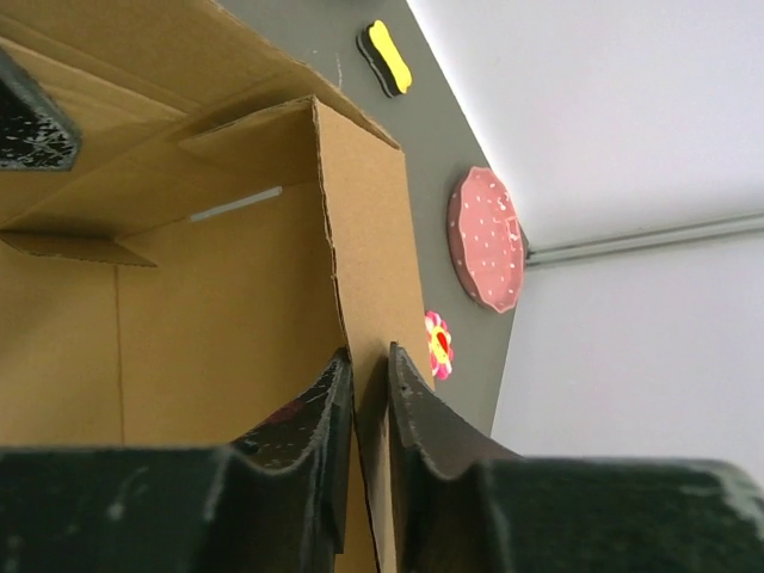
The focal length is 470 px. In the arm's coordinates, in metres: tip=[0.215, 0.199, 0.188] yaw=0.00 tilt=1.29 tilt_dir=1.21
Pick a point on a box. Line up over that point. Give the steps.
Box: at (165, 319)
Going straight down, the gripper lands at: (172, 371)
Error right in the picture ≈ -0.004 m
Error up in the picture ≈ 0.025 m
Picture right, in the arm's axes = (cos(yaw), sin(yaw)) = (cos(0.00), sin(0.00)) = (1.000, 0.000)
Picture up, in the arm's axes = (-sin(yaw), cos(yaw)) = (0.000, 1.000)
Move = error right × picture right + error up × picture up = -0.004 × (1.000, 0.000) + 0.025 × (0.000, 1.000) = (-0.004, 0.025) m
Target = tip + move = (0.215, 0.199) + (-0.004, 0.025) = (0.211, 0.224) m
Length of the move = √((-0.004)² + 0.025²) = 0.025 m
Already lined up (within 0.02 m)? 0.025 ≥ 0.02, so no
